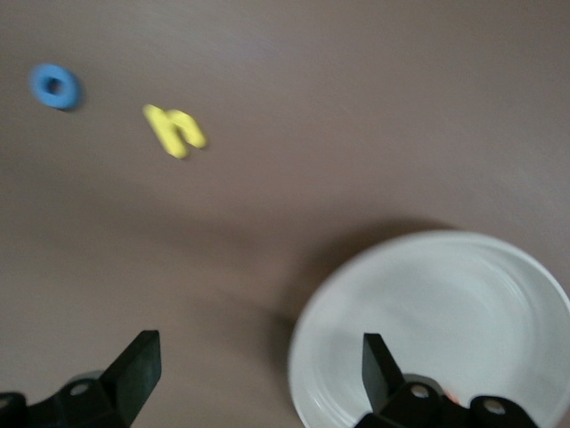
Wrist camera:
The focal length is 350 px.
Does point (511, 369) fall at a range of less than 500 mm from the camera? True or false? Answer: true
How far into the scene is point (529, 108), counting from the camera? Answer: 219 mm
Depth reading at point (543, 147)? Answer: 224 mm
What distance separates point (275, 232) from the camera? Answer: 238 mm
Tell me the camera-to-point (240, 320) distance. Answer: 253 mm
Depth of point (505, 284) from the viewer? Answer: 237 mm
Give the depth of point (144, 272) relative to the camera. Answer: 245 mm
